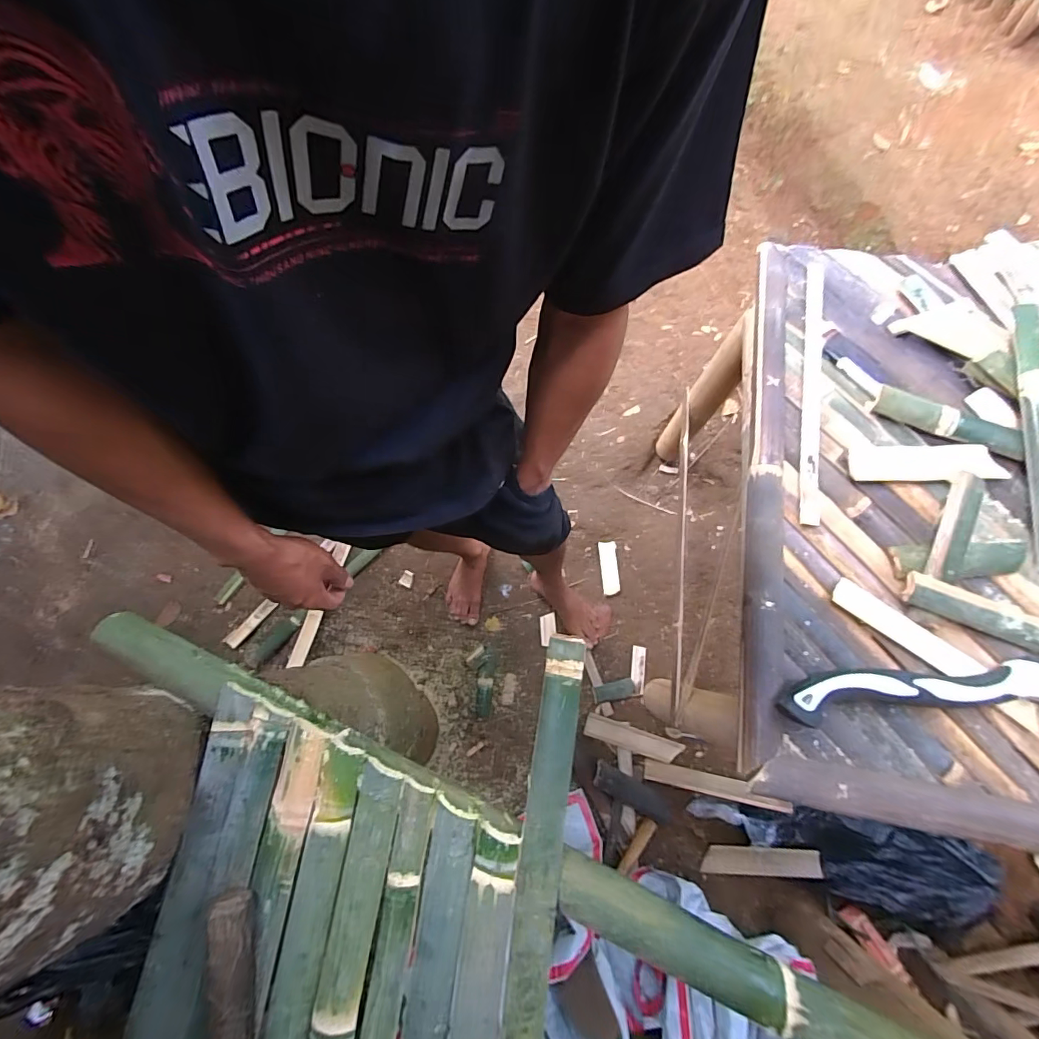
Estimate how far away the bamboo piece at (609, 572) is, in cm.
125.8
